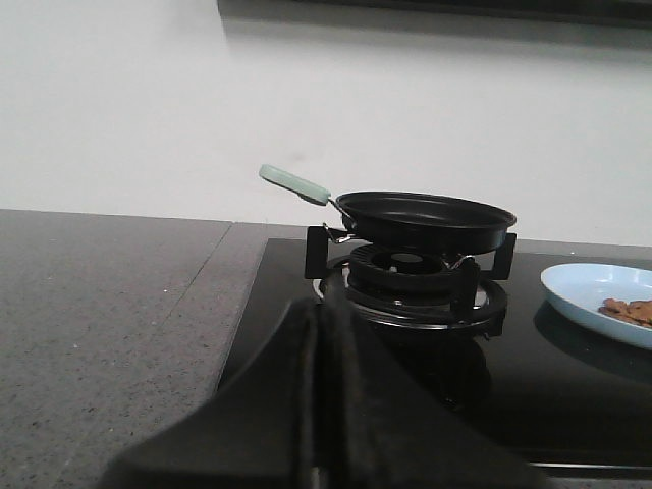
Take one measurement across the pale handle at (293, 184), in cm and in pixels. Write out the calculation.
Actual size ≈ 6.6 cm
Edges: (260, 170), (330, 201)
Size in the image = √((330 − 260)² + (201 − 170)²) = 77 px
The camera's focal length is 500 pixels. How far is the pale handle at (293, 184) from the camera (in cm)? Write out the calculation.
Distance = focal length × actual size / size in the image = 500 × 6.6 / 77 = 42.9 cm
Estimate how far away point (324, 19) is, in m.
0.68
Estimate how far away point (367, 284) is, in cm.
44.5
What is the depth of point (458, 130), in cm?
72.1
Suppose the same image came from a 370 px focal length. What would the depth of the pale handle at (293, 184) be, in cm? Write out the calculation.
Distance = focal length × actual size / size in the image = 370 × 6.6 / 77 = 31.7 cm
